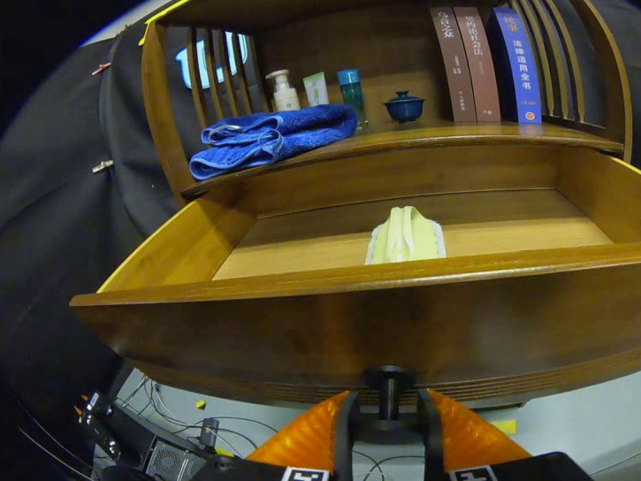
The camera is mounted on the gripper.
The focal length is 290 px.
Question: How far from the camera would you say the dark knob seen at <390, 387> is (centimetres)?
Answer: Looks like 10.6 cm.

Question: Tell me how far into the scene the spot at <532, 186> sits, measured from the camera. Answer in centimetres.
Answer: The camera is 33.7 cm from the spot at <532, 186>.

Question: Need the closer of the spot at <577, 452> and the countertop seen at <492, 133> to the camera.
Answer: That would be the countertop seen at <492, 133>.

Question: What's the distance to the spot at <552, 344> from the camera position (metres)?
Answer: The spot at <552, 344> sits about 0.086 m away.

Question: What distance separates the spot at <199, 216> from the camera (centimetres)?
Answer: Close to 35.5 cm.

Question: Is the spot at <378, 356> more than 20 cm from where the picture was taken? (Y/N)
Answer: N

